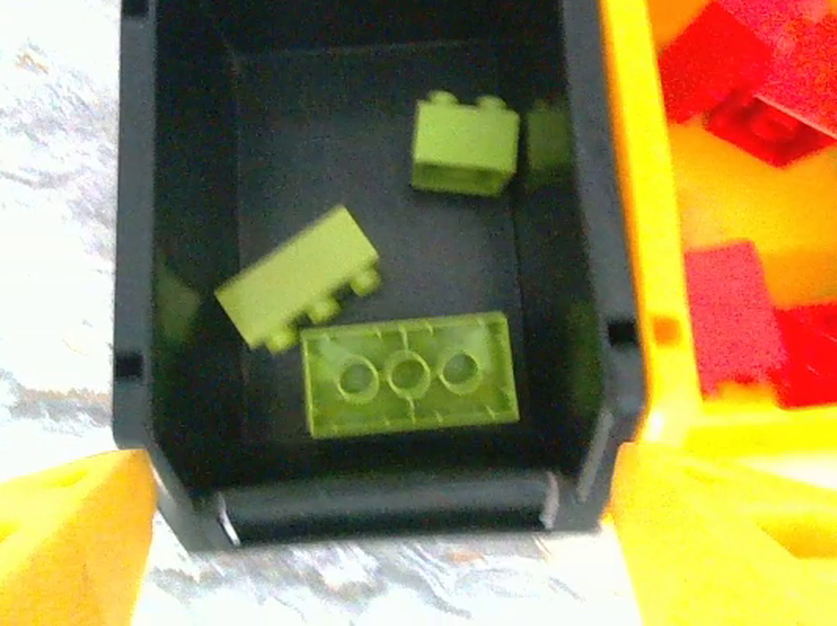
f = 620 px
To centre the small lime green lego at column 291, row 284 by trimming the frame, which side should I trim, left or right?
right

Suppose a haze effect is added that grows stronger toward the bottom of the picture; which of the small lime green brick at column 465, row 146 or the small lime green lego at column 291, row 284 looks hazier?
the small lime green lego

Wedging a spacer between the small lime green lego at column 291, row 284 and the small lime green brick at column 465, row 146, should it be placed just right or left of the small lime green lego at column 291, row 284 in the image?
right

